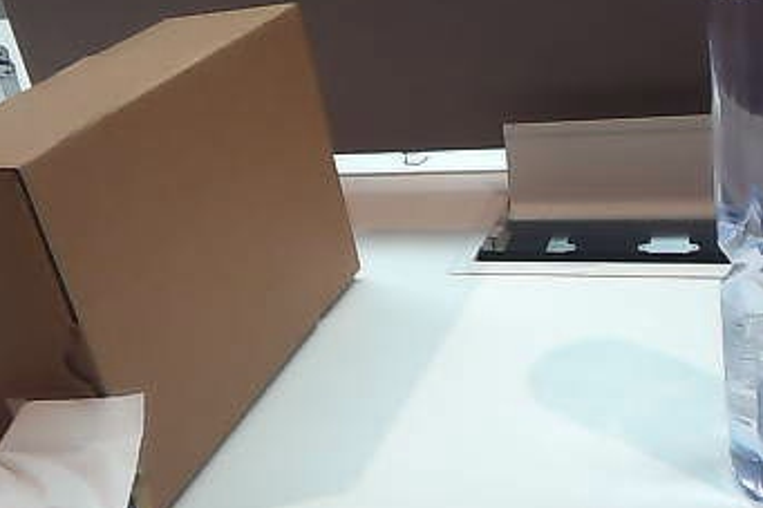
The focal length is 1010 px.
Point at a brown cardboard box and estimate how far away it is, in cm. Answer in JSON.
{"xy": [128, 229], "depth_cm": 42.9}
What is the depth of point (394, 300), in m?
0.608
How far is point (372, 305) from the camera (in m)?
0.607
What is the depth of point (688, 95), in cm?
66.3
